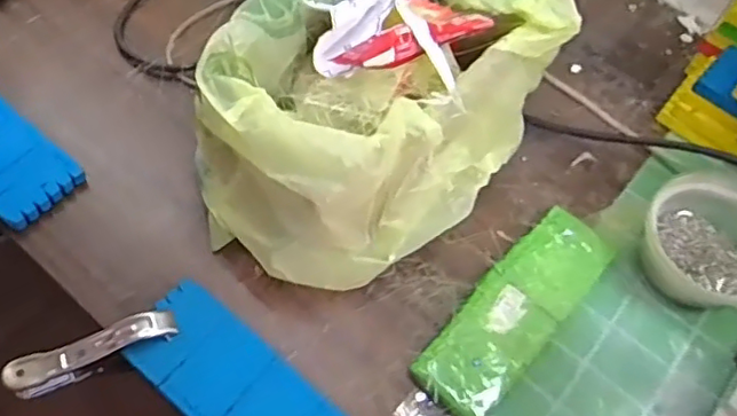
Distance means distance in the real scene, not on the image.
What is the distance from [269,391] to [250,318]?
55mm

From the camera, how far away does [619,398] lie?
0.489 m

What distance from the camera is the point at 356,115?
1.453 ft

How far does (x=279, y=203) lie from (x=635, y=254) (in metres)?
0.279

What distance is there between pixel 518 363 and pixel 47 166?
1.223 feet

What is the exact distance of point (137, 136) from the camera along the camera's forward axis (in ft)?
1.793

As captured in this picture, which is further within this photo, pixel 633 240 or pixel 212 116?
pixel 633 240

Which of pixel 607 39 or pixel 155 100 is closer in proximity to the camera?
pixel 155 100

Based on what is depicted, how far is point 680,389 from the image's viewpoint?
1.622 feet

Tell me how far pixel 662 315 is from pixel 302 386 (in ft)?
0.860

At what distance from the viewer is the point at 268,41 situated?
1.534 ft

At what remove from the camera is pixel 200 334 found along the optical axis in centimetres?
46.0

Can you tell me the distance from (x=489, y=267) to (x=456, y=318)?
0.169ft

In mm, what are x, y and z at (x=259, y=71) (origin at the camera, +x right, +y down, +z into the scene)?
(-77, -94, 466)

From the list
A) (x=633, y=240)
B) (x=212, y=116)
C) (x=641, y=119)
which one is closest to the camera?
(x=212, y=116)

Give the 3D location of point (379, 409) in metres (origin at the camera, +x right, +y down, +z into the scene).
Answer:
(0.005, 0.131, 0.461)

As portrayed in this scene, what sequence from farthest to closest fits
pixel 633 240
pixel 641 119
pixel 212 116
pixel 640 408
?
pixel 641 119, pixel 633 240, pixel 640 408, pixel 212 116

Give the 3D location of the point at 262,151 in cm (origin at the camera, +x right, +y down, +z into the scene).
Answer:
(-6.8, -3.6, 42.8)

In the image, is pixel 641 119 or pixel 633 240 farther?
pixel 641 119

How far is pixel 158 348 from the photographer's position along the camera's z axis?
0.450 metres

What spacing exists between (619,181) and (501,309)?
176 mm

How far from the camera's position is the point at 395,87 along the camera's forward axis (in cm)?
47.9

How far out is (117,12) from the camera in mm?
609
